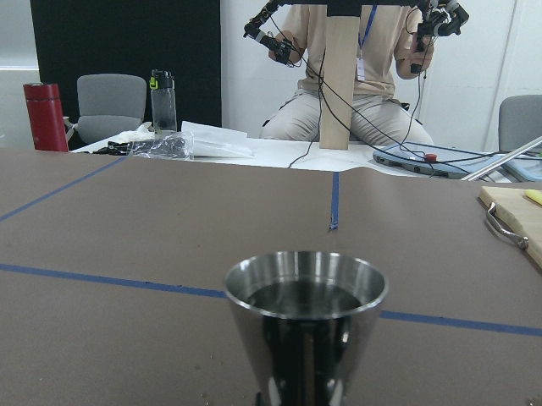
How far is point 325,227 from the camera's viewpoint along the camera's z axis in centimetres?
48.4

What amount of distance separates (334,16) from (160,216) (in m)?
0.925

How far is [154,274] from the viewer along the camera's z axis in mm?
375

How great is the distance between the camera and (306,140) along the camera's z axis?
148.8 centimetres

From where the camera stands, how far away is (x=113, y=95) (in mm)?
2377

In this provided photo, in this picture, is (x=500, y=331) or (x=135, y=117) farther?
(x=135, y=117)

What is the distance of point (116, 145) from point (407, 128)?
3.298ft

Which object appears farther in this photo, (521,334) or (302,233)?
(302,233)

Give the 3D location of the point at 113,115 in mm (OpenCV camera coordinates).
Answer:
(-966, -552, 2415)

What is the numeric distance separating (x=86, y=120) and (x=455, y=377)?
2551mm

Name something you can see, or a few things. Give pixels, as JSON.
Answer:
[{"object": "jigger", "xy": [306, 317]}]

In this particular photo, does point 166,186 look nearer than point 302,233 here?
No

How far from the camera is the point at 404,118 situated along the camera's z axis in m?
1.491

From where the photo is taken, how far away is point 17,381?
25.4cm

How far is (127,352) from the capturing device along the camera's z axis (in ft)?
0.920

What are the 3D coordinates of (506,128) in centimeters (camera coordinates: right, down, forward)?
(110.8, -36.1, 185.6)

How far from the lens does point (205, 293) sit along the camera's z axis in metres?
0.348

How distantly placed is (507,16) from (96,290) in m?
2.641
